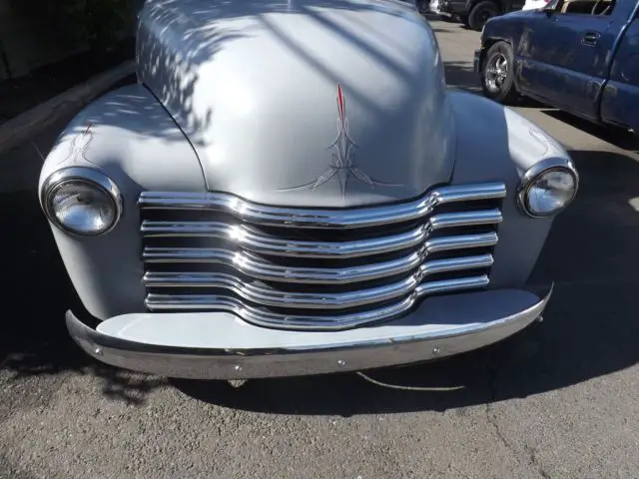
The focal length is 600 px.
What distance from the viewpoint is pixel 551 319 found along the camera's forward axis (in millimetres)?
3455

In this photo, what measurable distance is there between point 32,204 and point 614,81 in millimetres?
5343

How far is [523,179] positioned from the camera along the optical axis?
8.77 feet

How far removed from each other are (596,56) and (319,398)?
16.4 feet

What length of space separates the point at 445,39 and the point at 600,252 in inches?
462

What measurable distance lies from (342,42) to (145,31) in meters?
1.74

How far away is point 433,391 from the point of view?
287cm

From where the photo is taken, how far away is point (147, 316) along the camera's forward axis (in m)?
2.49

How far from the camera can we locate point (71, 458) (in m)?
2.42

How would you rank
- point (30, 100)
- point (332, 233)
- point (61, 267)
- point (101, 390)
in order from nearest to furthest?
point (332, 233) < point (101, 390) < point (61, 267) < point (30, 100)

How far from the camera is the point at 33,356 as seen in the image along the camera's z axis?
299 centimetres

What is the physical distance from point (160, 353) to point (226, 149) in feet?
2.79

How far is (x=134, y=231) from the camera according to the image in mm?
2404

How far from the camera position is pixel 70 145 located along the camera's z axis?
246cm

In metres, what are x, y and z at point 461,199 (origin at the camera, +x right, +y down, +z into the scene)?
(0.61, -0.17, 2.57)

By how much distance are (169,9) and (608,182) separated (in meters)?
4.16

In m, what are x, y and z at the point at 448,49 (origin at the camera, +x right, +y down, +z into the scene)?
(2.83, -4.16, 13.13)

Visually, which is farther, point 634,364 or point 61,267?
point 61,267

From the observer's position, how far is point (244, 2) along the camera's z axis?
11.1 ft

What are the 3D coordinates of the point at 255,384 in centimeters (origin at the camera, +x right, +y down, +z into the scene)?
(-31, 69, 286)

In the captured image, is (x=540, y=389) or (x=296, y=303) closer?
(x=296, y=303)

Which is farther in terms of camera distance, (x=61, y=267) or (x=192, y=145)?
(x=61, y=267)

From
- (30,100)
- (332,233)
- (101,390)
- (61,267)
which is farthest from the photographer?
(30,100)
